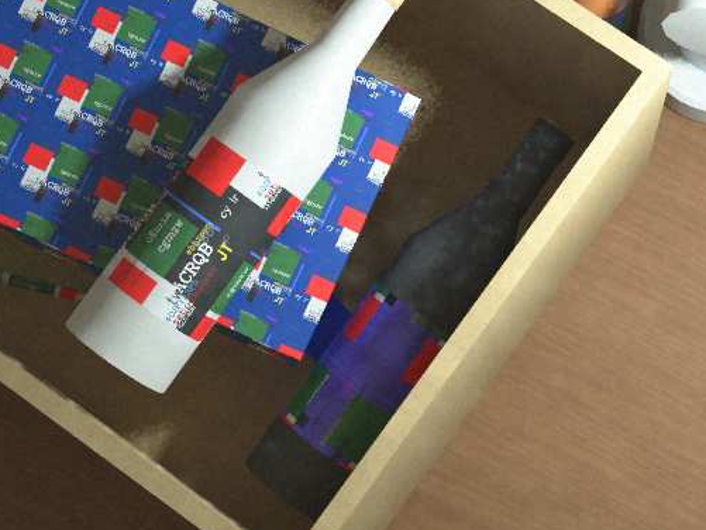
Taking depth into account, the bottle at (231, 196) and the box at (95, 105) are 0.13 m apart.
The box at (95, 105) appears at a camera distance of 1.22 m.
The image puts the spot at (627, 367) at a depth of 1.33 m.
Measured from the camera, the spot at (234, 330) is 1.21 m away.
